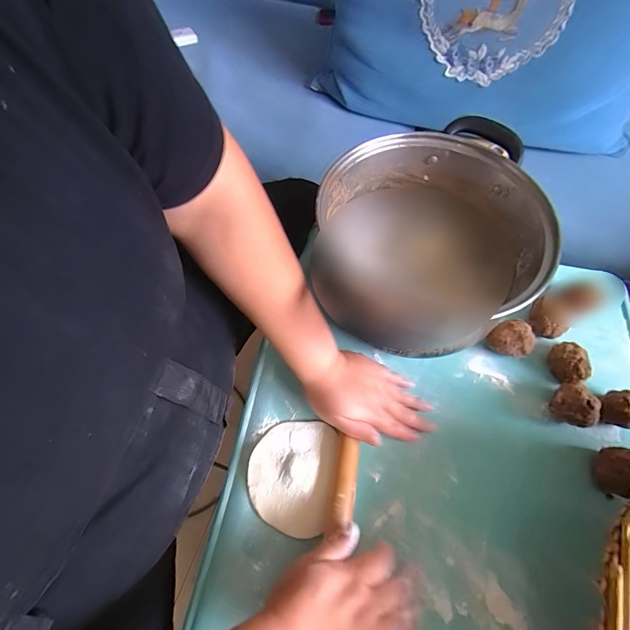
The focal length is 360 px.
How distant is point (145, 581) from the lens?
0.39m

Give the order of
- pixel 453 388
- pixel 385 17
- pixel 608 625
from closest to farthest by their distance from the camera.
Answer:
1. pixel 608 625
2. pixel 453 388
3. pixel 385 17

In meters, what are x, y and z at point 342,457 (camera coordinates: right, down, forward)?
(0.029, 0.150, 0.380)

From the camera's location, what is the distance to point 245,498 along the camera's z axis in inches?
15.17

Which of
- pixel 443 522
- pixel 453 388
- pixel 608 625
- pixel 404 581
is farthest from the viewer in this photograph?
pixel 453 388

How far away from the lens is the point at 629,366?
468 millimetres

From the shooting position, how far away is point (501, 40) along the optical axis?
617mm

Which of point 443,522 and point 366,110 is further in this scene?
point 366,110

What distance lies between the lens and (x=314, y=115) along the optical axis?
0.84m

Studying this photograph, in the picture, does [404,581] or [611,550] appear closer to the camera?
[611,550]

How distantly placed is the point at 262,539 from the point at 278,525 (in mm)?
19

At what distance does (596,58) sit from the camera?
637 mm

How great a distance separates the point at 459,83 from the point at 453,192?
337 millimetres

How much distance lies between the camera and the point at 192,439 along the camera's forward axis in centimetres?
30.7

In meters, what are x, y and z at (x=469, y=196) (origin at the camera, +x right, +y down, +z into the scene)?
(0.207, -0.158, 0.476)

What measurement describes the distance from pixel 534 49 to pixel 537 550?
744mm

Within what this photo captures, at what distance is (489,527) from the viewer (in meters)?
0.38

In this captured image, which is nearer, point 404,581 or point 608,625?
point 608,625

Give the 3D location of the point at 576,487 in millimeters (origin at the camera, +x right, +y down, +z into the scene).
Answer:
(288, 190, 400)

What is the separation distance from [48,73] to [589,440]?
56.8cm

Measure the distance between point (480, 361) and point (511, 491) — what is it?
0.486 ft

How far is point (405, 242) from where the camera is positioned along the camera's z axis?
56.2 cm

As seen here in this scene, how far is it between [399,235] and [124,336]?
449mm
